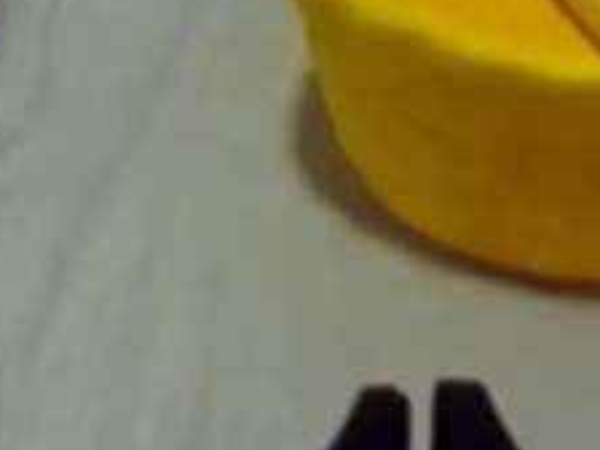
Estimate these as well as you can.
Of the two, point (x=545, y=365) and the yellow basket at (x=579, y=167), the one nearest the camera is the yellow basket at (x=579, y=167).
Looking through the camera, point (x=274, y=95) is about 367 mm away.
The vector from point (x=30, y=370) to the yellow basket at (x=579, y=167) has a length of 169 mm.
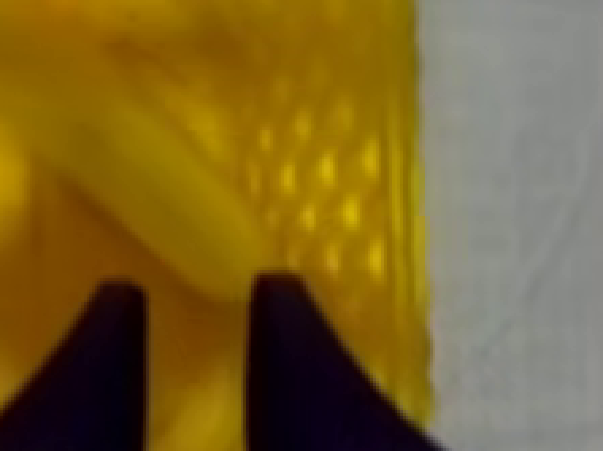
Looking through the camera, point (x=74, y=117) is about 333 mm away.
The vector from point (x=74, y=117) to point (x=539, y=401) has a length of 196 mm.
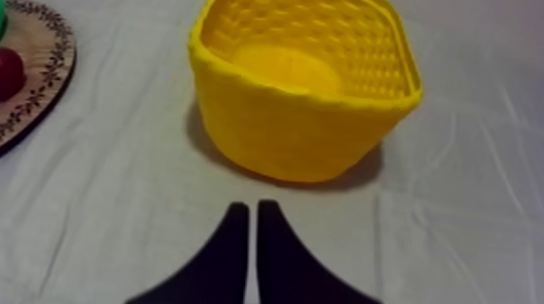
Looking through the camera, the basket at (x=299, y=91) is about 249 mm away.
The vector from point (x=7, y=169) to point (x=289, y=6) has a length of 327 mm.
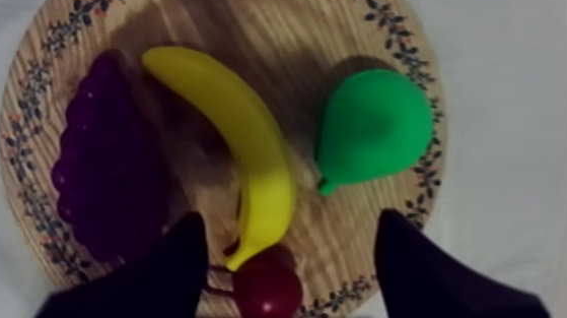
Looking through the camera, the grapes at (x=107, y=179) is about 187 mm away.
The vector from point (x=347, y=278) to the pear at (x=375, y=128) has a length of 131 mm.
